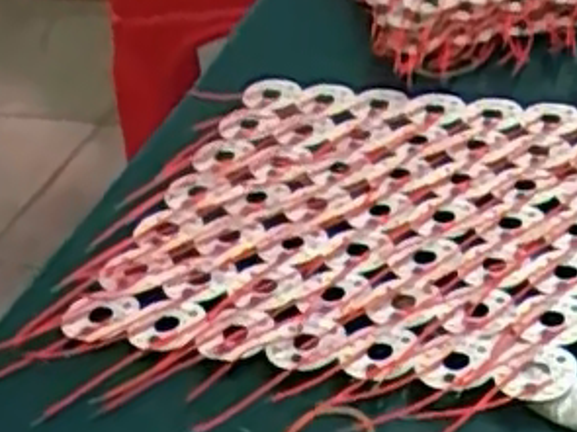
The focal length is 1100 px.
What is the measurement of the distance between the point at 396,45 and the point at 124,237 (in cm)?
18.5

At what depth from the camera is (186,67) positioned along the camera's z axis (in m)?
1.328

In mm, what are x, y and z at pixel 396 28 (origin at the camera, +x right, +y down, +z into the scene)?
(59, -103, 600)

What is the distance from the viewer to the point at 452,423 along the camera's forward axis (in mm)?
375

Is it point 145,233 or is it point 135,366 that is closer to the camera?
point 135,366

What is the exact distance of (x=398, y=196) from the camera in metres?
0.501

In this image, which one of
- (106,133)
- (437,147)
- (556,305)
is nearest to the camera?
(556,305)

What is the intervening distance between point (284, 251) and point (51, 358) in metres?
0.105

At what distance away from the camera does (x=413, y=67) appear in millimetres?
580

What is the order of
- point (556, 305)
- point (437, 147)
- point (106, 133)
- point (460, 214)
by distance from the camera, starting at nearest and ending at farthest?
point (556, 305) < point (460, 214) < point (437, 147) < point (106, 133)

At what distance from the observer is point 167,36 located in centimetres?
130.8

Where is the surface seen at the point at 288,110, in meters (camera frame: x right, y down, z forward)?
(0.001, -0.055, 0.582)

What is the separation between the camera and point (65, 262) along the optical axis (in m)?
0.504

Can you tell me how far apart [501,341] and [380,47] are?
9.37 inches

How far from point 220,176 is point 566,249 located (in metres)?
0.174

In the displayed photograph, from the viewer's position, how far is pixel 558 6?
598mm

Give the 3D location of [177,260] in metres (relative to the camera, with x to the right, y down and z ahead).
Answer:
(-0.048, 0.020, 0.491)

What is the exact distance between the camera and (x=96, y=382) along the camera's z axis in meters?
0.436

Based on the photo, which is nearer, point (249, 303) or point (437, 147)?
point (249, 303)

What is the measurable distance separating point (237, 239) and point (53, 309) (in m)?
0.084

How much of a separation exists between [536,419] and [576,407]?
0.59 inches

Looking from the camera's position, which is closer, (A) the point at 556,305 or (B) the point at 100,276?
(A) the point at 556,305

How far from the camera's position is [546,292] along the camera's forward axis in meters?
0.433
